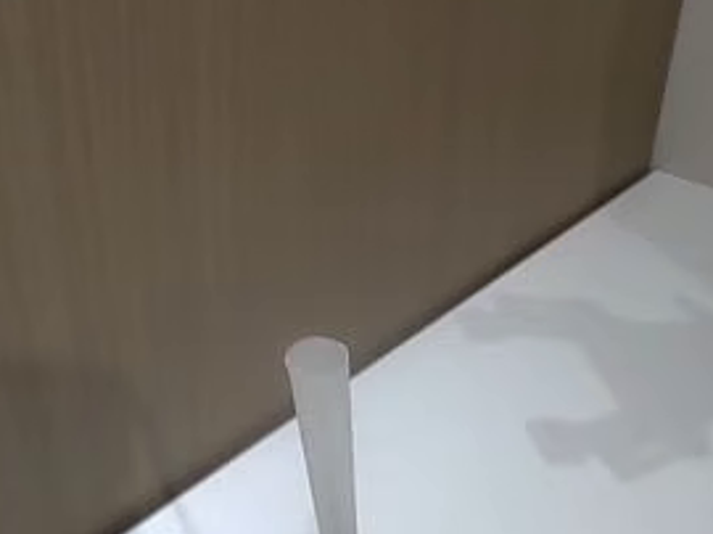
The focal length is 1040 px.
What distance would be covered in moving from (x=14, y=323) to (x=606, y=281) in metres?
0.392

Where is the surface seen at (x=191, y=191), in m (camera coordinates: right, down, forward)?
(-0.058, -0.025, 0.381)

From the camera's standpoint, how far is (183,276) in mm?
393

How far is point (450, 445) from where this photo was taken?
0.474 metres

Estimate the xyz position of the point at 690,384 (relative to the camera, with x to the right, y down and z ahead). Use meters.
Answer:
(0.176, 0.061, 0.532)

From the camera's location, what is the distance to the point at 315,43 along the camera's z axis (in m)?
0.409

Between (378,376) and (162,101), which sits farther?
(378,376)

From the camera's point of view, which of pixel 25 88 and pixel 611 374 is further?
pixel 611 374

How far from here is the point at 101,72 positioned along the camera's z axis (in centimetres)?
33.1

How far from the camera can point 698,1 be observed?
73.2 cm

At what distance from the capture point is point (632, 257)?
662 mm

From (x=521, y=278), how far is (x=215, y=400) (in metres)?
0.251

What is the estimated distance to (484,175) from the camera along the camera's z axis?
56.2 cm

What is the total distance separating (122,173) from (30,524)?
129mm

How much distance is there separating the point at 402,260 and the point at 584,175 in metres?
0.213

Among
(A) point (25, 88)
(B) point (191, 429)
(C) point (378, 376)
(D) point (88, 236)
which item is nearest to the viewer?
(A) point (25, 88)

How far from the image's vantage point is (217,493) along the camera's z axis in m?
0.437

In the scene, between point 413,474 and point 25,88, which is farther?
point 413,474

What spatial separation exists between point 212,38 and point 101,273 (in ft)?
0.284

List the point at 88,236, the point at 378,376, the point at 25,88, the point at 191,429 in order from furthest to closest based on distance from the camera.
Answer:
the point at 378,376 → the point at 191,429 → the point at 88,236 → the point at 25,88

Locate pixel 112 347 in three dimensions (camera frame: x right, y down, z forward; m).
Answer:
(-0.086, 0.029, 0.375)

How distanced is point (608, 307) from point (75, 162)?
35.7cm

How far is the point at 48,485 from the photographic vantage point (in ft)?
1.220
